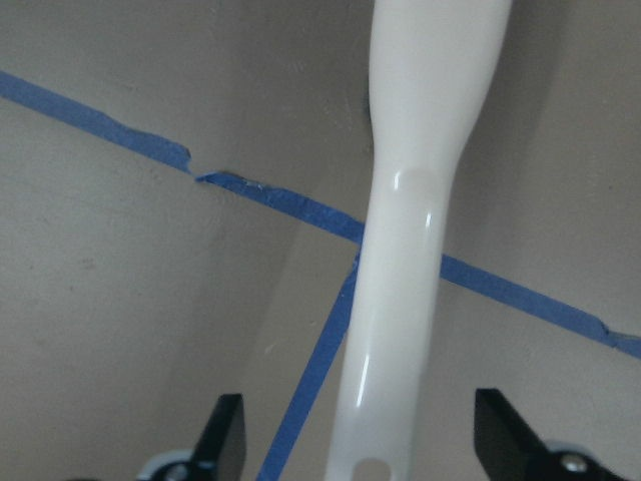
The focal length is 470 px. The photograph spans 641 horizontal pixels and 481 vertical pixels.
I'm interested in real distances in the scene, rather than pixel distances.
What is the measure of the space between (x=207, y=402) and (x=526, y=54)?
19.7cm

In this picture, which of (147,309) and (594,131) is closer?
(594,131)

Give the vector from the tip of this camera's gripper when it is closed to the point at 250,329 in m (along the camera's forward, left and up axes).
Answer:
(0.043, 0.043, 0.020)

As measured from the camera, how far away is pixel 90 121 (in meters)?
0.188

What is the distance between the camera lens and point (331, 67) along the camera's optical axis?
17.9 cm

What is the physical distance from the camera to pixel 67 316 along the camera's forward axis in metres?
0.207

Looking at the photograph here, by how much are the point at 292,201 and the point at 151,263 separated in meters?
0.067

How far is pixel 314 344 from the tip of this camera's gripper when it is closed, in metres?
0.048

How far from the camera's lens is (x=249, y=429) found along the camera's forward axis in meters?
0.214

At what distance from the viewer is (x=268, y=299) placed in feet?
0.658

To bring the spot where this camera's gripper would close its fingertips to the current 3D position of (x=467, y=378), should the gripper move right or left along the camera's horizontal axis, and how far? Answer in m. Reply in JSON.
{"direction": "right", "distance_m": 0.052}

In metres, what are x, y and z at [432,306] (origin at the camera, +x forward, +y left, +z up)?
(0.155, -0.037, -0.021)

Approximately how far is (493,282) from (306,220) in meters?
0.082

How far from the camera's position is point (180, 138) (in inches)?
7.39

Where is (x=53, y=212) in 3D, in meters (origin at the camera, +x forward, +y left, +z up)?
(0.197, 0.114, 0.012)

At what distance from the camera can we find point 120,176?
192mm

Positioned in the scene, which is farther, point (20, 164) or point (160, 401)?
point (160, 401)

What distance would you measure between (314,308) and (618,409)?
14.1 centimetres

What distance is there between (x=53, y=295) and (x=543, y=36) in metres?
0.226

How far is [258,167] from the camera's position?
18.9 centimetres

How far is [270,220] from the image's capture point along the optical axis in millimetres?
193

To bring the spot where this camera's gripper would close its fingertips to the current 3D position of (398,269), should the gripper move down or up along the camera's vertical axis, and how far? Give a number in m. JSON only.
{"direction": "up", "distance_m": 0.049}

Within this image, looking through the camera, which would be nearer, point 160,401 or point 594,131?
point 594,131

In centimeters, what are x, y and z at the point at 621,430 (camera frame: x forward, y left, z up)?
(20.5, -13.3, -8.4)

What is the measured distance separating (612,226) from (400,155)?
0.109 meters
